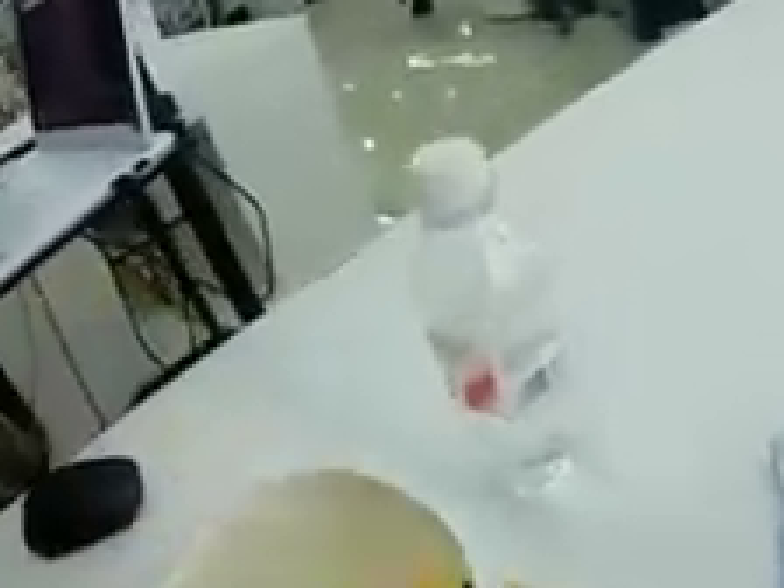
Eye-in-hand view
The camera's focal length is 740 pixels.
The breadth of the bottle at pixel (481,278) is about 0.054 meters.
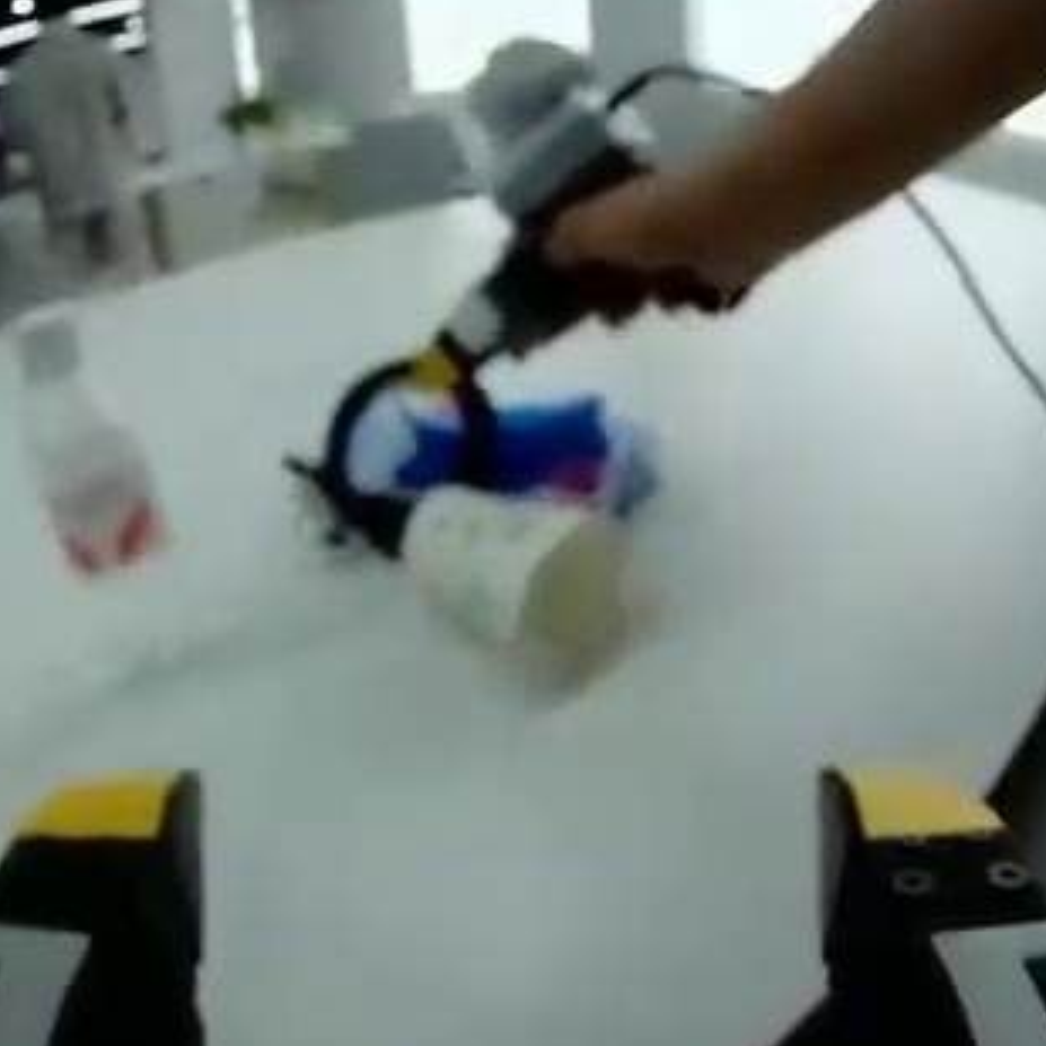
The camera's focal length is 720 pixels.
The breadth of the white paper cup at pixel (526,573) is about 0.061 meters.
